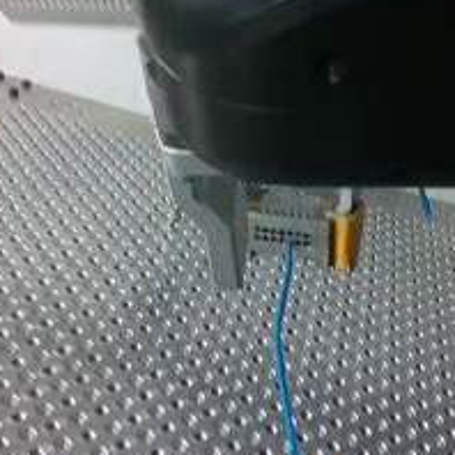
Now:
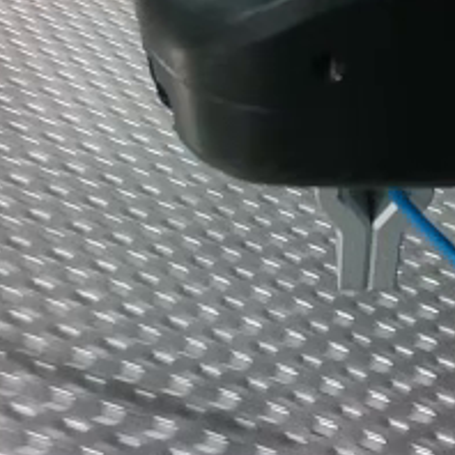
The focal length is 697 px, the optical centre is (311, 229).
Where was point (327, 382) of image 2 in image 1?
out of view
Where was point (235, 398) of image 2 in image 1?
out of view
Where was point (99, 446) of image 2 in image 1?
out of view
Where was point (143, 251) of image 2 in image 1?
[23, 397]
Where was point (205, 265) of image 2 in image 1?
[75, 408]
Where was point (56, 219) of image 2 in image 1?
out of view
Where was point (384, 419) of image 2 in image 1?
out of view
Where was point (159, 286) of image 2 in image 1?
[32, 426]
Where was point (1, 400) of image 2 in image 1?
out of view
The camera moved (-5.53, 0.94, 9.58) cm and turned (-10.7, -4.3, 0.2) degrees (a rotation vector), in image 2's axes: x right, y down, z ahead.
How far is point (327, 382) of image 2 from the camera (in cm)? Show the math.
In image 1: out of view, so can't triangulate
Estimated depth ≈ 30.0 cm
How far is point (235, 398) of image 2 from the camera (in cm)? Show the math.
In image 1: out of view, so can't triangulate
Estimated depth ≈ 28.3 cm
